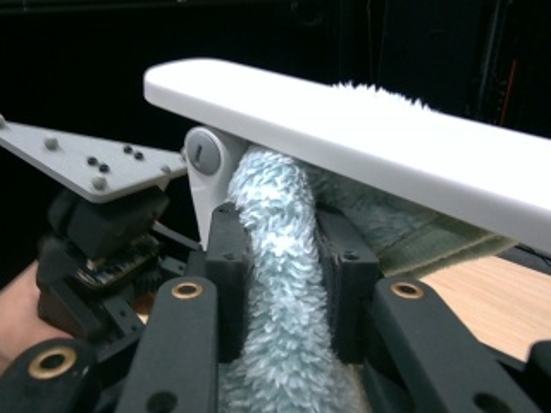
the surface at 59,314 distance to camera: 6.5 inches
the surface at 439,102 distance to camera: 64.8 inches
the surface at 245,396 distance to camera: 3.0 inches
